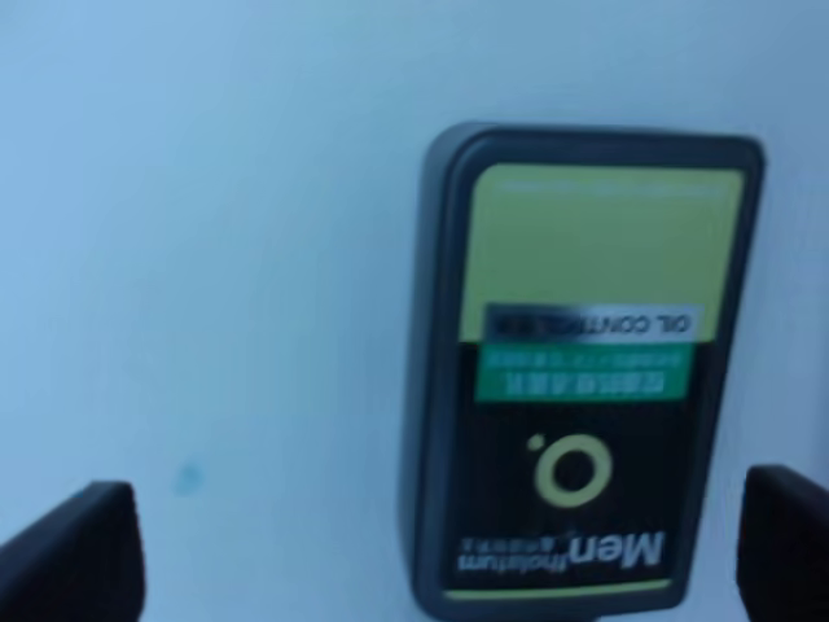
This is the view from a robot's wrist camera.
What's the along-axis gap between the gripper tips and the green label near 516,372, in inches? 2.8 inches.
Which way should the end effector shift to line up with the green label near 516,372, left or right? Right.
